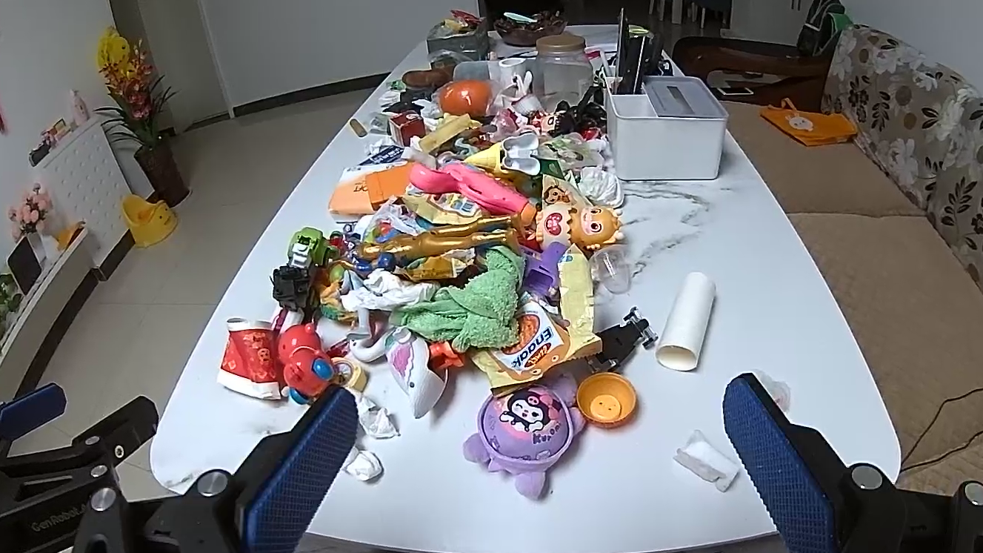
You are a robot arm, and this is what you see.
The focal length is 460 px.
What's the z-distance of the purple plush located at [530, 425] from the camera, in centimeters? about 32 cm
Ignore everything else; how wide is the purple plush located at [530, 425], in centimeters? about 7 cm
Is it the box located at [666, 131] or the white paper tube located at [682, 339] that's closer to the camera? the white paper tube
